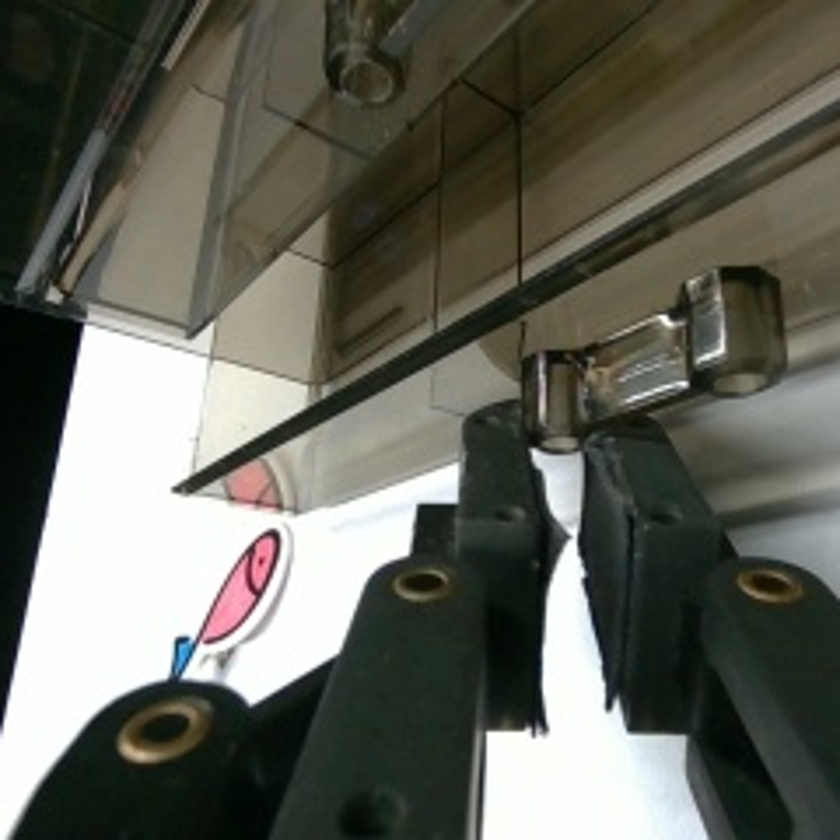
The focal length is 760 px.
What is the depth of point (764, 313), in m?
0.069
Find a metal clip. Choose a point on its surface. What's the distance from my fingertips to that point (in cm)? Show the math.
Where the fingertips would meet: pixel (552, 463), depth ≈ 11.2 cm
Metal clip: pixel (708, 348), depth ≈ 6.8 cm
Forward = object depth - fingertip depth = 6.8 - 11.2 = -4.4 cm
Right of the fingertips ≈ 1.1 cm
Down from the fingertips ≈ -1.3 cm
Straight-line distance = √(forward² + right² + down²) = √((-4.4)² + 1.1² + (-1.3)²) = 4.7 cm
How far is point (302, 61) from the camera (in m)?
0.098
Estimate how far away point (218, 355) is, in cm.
16.9
